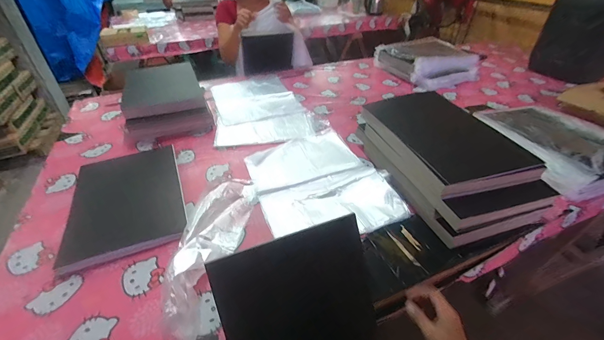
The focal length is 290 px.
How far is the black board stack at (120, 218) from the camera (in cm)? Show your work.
Edges: (57, 252), (186, 223)
Physical span ≈ 33.2 cm
Span in the image = √((186 − 57)² + (252 − 223)²) = 132 px
Depth = focal length × physical span ÷ span in the image = 290 × 33.2 ÷ 132 = 72.9 cm
